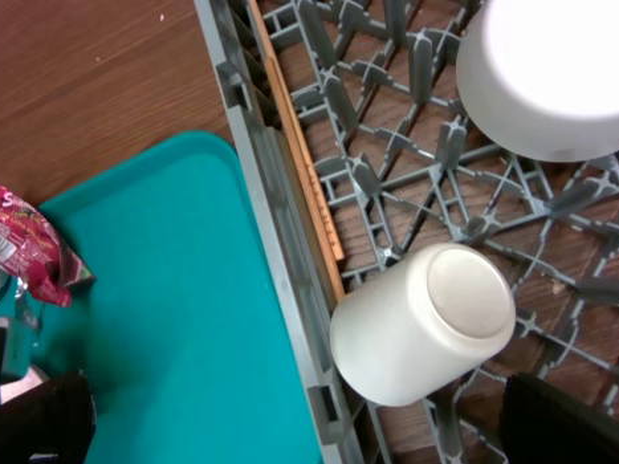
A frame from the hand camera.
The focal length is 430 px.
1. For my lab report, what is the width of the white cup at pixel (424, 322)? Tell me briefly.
Around 0.058 m, I'd say.
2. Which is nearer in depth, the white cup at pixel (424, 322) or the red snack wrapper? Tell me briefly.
I'd say the white cup.
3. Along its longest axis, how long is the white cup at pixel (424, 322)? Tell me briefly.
It comes to about 0.092 m.
